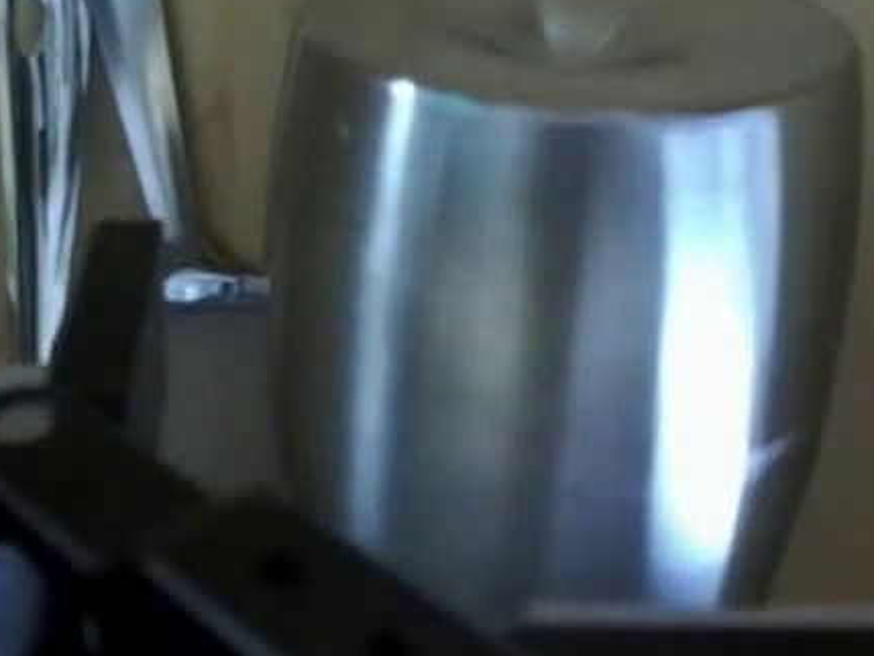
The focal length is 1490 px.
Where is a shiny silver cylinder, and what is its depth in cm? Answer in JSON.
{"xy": [569, 123], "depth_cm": 18.8}
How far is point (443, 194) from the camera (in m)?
0.20
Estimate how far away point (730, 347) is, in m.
0.20
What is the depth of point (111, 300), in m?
0.14
